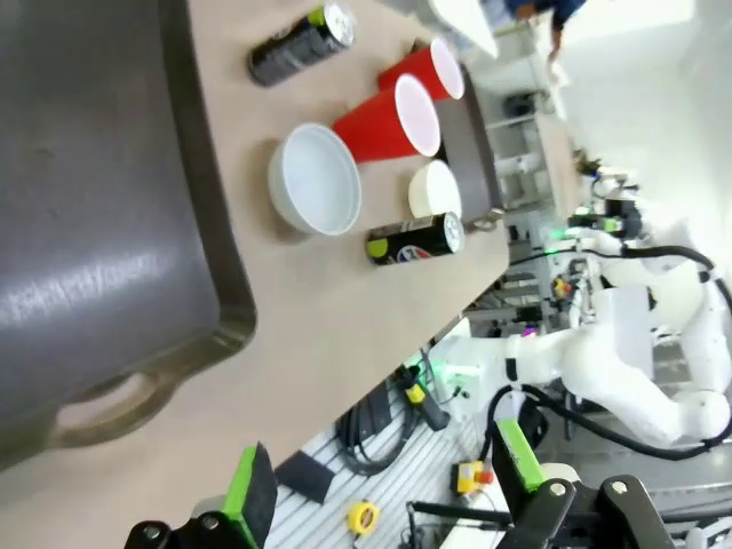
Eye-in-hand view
### In this picture, how far from the camera is pixel (66, 219)?
(A) 751 mm (B) 423 mm (C) 238 mm (D) 134 mm
C

### Tell me how much more distant pixel (451, 105) is than pixel (183, 108).
(A) 206 mm (B) 432 mm
B

### Looking at this photo, what's the depth of pixel (235, 122)?
(A) 364 mm (B) 1315 mm (C) 692 mm (D) 191 mm
A

### Pixel (220, 402) vs pixel (77, 302), which is nearer the lens?
(A) pixel (220, 402) (B) pixel (77, 302)
B

### Could you estimate how far pixel (36, 63) is from the camera?
(A) 22 mm (B) 97 mm (C) 46 mm (D) 206 mm
D

